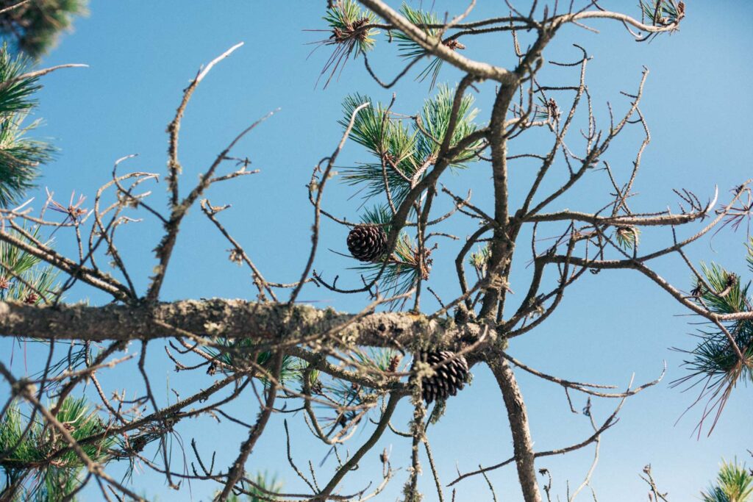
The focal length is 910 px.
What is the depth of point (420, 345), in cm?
135.9
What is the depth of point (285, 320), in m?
1.23
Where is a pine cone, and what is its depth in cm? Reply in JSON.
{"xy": [443, 375], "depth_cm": 134.4}
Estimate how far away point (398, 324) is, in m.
1.34
